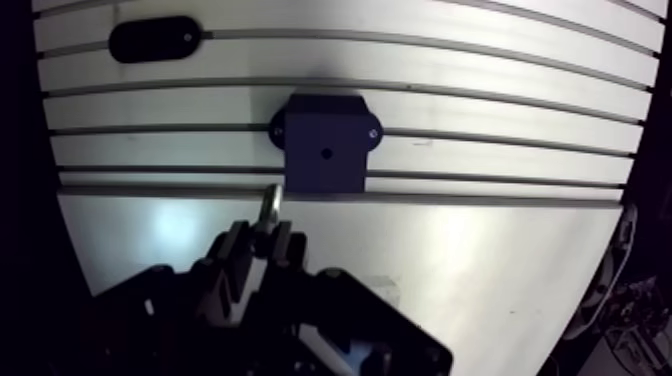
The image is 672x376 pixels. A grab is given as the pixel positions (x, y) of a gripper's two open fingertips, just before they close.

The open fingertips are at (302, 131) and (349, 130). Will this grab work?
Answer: No

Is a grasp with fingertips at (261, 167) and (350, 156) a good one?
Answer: No

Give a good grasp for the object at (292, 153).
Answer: [[278, 139], [372, 143]]

